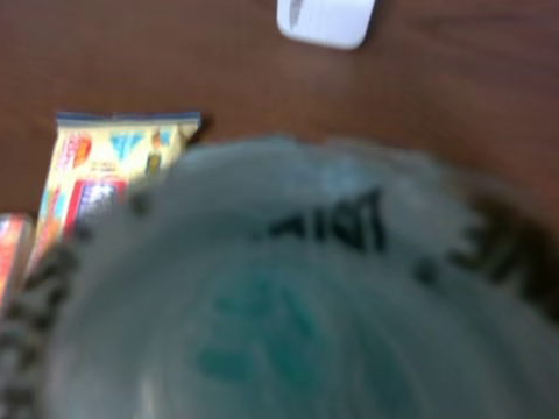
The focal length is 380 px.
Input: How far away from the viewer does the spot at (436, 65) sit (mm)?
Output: It's roughly 381 millimetres from the lens.
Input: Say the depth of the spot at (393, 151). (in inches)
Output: Estimated at 13.6 inches.
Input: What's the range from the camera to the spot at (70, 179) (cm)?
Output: Somewhere near 28.9 centimetres.
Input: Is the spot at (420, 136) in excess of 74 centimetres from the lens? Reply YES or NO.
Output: NO
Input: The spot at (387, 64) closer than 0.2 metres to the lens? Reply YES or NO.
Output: NO
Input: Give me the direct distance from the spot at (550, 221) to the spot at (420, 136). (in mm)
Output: Just about 124 millimetres.
